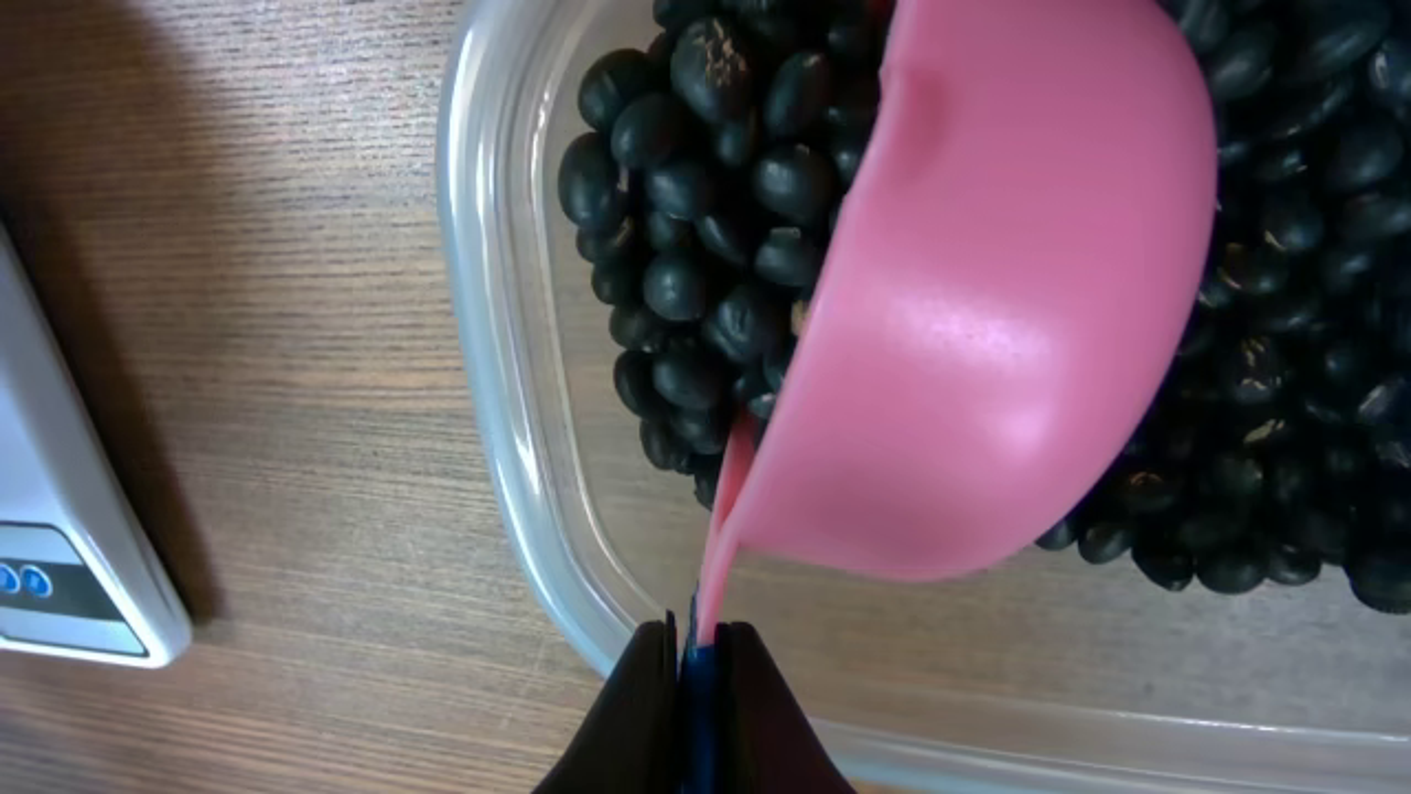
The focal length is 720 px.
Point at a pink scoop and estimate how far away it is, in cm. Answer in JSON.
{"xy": [1006, 296], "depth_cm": 7.3}
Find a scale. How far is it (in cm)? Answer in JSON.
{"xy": [91, 605], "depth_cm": 22.1}
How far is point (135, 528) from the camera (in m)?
0.22
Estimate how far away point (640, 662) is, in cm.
7.9
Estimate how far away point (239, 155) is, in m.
0.17
